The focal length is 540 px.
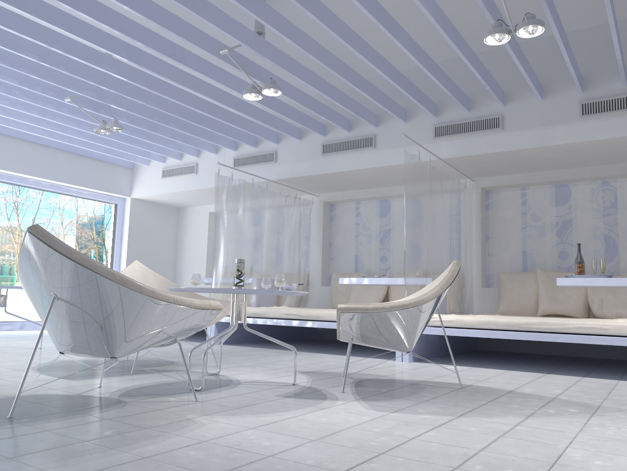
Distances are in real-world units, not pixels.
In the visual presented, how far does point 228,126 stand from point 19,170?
2.80 meters

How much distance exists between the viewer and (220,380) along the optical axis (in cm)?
322

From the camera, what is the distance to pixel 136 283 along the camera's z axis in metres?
2.21

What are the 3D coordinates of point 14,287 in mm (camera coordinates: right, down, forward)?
(-2434, 421, 4418)

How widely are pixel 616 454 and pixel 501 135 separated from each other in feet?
13.2

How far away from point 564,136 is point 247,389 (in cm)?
383

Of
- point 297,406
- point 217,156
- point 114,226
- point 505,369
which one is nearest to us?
point 297,406

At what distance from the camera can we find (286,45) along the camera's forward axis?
5.56m

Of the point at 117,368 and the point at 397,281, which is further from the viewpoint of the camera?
the point at 397,281

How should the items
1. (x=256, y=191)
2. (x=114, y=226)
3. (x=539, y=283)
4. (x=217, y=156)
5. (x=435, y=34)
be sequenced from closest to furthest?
1. (x=435, y=34)
2. (x=539, y=283)
3. (x=256, y=191)
4. (x=217, y=156)
5. (x=114, y=226)

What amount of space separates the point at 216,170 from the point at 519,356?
176 inches

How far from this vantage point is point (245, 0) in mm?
3720

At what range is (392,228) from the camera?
7.21 m

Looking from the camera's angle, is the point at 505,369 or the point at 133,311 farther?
the point at 505,369

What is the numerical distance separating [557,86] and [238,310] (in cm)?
383

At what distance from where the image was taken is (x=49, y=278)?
88.2 inches

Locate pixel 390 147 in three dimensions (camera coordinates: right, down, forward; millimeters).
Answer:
(858, -973, 6014)

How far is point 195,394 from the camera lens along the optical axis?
255cm

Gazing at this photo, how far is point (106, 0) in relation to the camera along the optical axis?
483 centimetres

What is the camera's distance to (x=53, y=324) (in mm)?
2389

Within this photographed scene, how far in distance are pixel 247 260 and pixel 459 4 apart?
348cm

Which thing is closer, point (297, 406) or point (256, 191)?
point (297, 406)

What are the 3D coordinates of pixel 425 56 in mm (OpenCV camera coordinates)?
(950, -1509, 4592)
